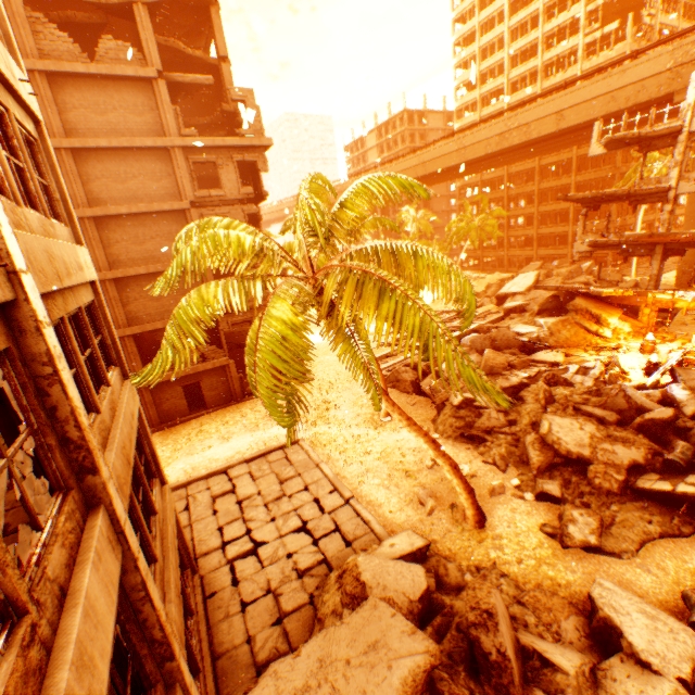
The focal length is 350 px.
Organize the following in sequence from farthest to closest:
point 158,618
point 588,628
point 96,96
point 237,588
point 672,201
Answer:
point 672,201, point 96,96, point 237,588, point 588,628, point 158,618

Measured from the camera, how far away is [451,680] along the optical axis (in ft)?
19.3

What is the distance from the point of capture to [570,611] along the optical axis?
7.93 meters

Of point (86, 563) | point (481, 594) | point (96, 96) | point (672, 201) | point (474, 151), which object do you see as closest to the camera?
point (86, 563)

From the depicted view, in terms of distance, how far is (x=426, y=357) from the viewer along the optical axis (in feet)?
28.6

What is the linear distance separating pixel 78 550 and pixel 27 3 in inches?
1127

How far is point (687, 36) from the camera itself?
41875mm

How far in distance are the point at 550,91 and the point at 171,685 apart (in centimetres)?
4354

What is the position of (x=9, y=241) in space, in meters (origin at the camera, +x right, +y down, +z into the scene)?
(-3.09, -0.97, 3.18)

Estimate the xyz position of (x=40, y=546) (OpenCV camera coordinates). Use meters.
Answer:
(-2.45, 1.59, 2.78)

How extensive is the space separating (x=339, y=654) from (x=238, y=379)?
18.6m

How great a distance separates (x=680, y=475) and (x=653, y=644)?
5998mm

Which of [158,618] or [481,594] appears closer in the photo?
[158,618]

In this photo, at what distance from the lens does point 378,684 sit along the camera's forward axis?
214 inches

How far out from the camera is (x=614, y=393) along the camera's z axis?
1343cm

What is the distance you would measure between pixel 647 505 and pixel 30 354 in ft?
48.0

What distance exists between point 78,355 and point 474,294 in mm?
8683

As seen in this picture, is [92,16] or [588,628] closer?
[588,628]

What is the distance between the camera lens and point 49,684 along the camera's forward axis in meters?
2.23

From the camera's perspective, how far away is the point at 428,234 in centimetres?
6525

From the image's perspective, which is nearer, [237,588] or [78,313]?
[78,313]

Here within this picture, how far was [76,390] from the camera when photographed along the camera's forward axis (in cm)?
383

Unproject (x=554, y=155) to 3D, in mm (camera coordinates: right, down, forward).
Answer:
(27496, -25475, 46188)
